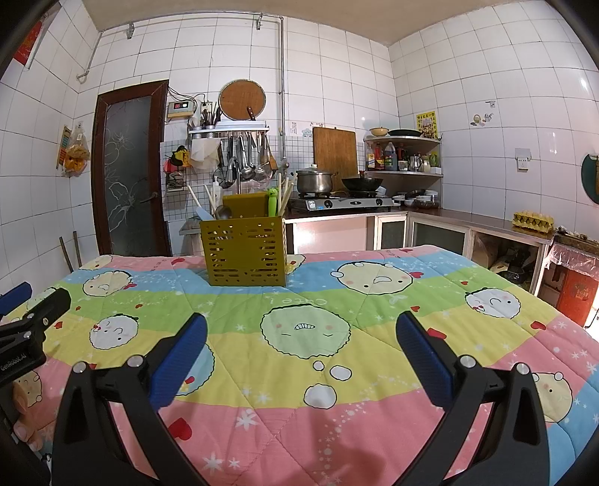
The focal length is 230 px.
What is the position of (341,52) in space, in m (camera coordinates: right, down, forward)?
(0.410, -1.951, 1.689)

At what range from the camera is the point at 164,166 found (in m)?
1.402

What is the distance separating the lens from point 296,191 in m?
1.806

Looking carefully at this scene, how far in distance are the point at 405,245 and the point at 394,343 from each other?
1583mm

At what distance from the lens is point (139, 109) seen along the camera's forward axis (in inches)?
47.76

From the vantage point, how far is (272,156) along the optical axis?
1.635 m

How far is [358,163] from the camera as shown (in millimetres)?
2012

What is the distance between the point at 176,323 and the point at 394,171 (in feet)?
6.651

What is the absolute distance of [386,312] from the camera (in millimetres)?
298

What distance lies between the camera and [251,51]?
140.2 centimetres

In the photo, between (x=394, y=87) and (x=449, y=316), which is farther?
(x=394, y=87)

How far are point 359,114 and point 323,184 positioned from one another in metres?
1.043

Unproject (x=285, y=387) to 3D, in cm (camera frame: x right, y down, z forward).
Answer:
(-1.4, 13.4, 18.7)

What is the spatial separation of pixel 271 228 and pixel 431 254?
0.385 m

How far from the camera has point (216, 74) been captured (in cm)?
136.7

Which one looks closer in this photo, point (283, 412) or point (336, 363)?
point (283, 412)

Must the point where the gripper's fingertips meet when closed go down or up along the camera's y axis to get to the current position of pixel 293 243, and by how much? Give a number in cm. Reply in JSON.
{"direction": "up", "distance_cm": 4.8}

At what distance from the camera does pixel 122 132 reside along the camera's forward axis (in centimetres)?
120.8

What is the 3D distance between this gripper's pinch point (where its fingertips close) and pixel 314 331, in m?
0.164

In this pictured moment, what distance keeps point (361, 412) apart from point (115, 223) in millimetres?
1936

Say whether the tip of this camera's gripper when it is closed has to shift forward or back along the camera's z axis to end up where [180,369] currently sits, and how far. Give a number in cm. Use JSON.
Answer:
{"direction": "back", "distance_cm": 5.3}

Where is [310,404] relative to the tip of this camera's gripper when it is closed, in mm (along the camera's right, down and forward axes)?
(7, 102, 37)

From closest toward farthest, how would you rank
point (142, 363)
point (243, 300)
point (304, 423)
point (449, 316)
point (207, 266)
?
1. point (142, 363)
2. point (304, 423)
3. point (449, 316)
4. point (243, 300)
5. point (207, 266)

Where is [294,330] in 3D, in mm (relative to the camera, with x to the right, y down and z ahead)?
(-8, 108, 279)

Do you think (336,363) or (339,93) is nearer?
(336,363)

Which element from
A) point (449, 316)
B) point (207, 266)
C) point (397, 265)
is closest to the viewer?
point (449, 316)

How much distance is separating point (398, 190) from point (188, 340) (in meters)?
2.407
